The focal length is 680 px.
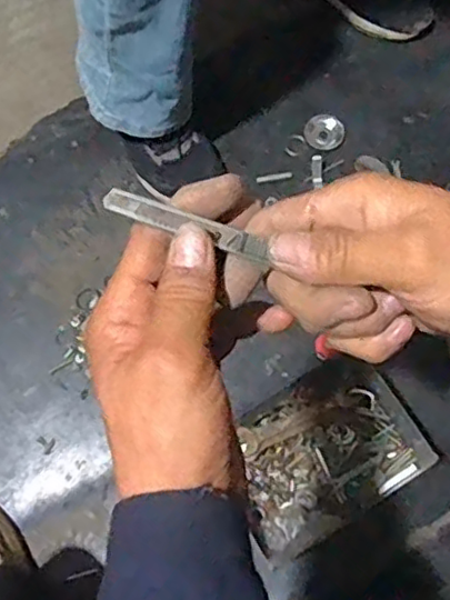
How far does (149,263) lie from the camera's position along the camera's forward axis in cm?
28.6

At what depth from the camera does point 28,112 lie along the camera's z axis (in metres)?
0.804

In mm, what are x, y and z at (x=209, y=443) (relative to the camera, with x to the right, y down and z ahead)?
(-6, 53, 253)

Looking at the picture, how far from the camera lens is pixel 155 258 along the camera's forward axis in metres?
0.287

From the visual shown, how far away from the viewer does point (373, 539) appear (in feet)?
2.181

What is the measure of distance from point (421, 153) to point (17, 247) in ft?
1.575

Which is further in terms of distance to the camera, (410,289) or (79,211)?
(79,211)

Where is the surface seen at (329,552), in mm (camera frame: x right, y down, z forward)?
(97, 236, 655)

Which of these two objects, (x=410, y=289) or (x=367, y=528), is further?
(x=367, y=528)

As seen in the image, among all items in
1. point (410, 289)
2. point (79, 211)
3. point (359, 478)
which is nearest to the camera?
point (410, 289)

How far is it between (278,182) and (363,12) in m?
0.245

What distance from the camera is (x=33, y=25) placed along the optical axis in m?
0.840

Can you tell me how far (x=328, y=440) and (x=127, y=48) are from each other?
1.364 feet

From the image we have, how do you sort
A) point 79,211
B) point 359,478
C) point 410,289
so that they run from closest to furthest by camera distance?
point 410,289 → point 359,478 → point 79,211

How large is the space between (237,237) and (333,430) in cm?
42.8

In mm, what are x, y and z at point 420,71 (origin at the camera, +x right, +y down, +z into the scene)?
(236, -278, 820)

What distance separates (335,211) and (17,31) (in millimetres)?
702

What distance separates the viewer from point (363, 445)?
2.201 ft

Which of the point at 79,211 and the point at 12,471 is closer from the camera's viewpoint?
the point at 12,471

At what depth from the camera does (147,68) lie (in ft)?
2.042

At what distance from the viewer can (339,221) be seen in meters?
0.287

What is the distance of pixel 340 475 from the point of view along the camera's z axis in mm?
661

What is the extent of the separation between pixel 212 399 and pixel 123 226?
0.537m
